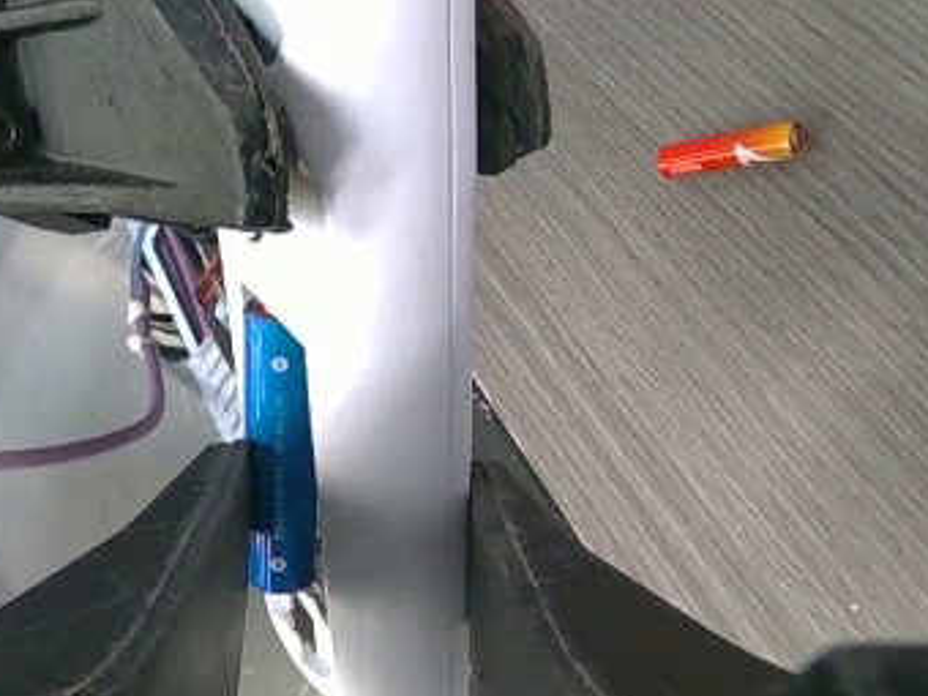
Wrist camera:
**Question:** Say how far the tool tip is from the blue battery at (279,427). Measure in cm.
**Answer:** That's about 1.9 cm.

